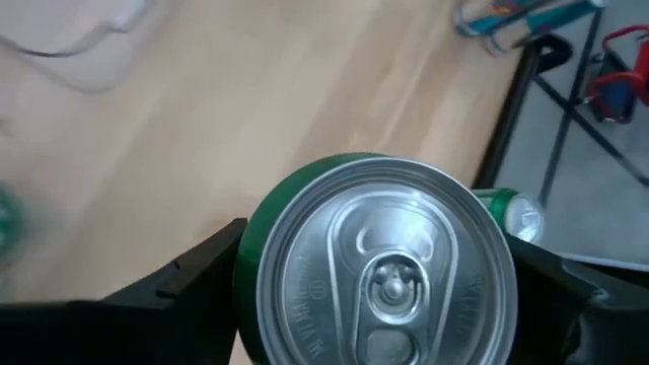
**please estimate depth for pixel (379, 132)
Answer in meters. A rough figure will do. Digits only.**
0.42

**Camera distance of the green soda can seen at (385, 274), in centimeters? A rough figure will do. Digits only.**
7

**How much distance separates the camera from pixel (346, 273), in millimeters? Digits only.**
71

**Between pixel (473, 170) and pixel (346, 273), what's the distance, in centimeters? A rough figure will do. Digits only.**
45

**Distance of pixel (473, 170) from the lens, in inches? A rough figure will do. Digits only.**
19

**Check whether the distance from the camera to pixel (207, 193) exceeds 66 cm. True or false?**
false

